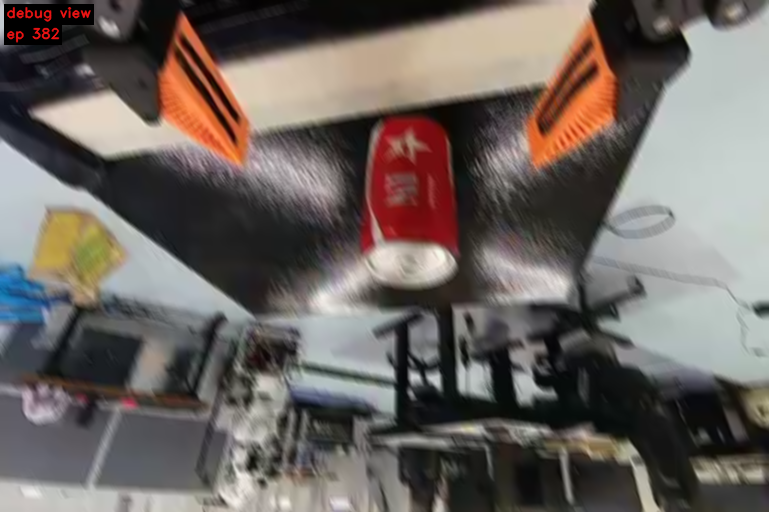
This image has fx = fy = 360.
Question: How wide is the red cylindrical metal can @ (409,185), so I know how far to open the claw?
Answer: 2.2in or so.

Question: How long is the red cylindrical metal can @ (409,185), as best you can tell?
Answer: It comes to about 4.5in.

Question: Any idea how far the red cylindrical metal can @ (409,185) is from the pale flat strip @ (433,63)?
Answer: Around 2.9in, point to point.

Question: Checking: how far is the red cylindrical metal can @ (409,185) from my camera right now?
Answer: The depth is 8.3in.

